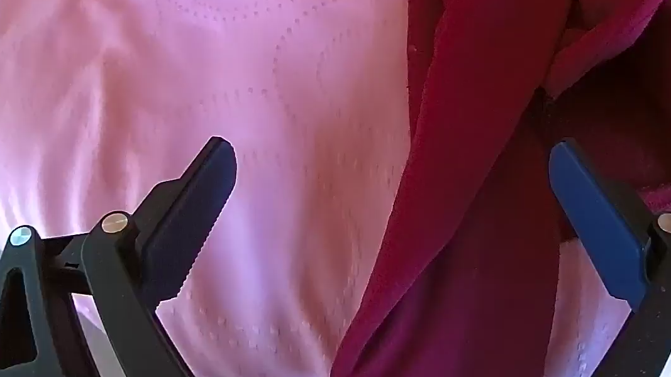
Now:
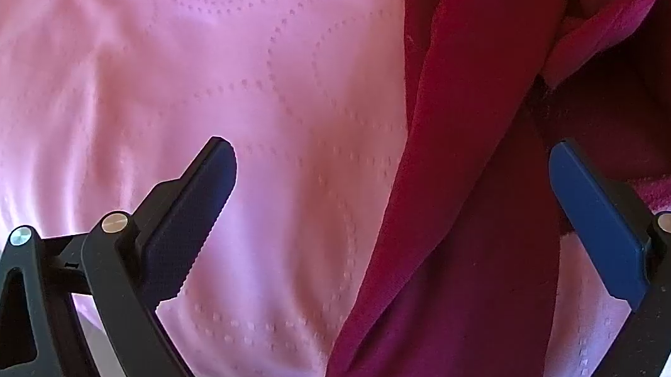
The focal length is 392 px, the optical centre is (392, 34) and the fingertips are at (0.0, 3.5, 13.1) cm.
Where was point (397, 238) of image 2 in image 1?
[401, 245]
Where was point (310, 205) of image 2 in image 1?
[315, 212]
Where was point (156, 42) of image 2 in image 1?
[161, 48]
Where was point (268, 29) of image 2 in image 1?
[274, 38]
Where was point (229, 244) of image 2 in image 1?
[234, 249]
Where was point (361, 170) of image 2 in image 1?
[365, 178]
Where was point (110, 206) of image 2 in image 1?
[112, 207]
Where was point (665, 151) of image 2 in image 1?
[664, 160]
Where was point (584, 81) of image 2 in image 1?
[585, 91]
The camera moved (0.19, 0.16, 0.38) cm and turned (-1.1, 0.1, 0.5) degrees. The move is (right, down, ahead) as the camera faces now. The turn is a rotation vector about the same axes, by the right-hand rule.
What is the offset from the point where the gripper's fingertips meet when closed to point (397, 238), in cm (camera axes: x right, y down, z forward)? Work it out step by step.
Match in image 1: (401, 245)
Lens distortion: too large to triangulate
Estimated depth ≈ 12.6 cm
Right of the camera ≈ 0.2 cm
Down from the camera ≈ 7.3 cm
From the fingertips = (right, down, depth) - fingertips = (0.2, 7.3, 12.6) - (0.0, 3.5, 13.1) = (0.2, 3.8, -0.5) cm
Is that point where the fingertips would close? no
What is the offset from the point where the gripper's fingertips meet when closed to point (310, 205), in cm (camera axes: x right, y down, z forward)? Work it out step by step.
Match in image 1: (315, 212)
Lens distortion: too large to triangulate
Estimated depth ≈ 18.4 cm
Right of the camera ≈ -4.2 cm
Down from the camera ≈ 8.8 cm
From the fingertips = (right, down, depth) - fingertips = (-4.2, 8.8, 18.4) - (0.0, 3.5, 13.1) = (-4.2, 5.3, 5.3) cm
Is that point where the fingertips would close? no
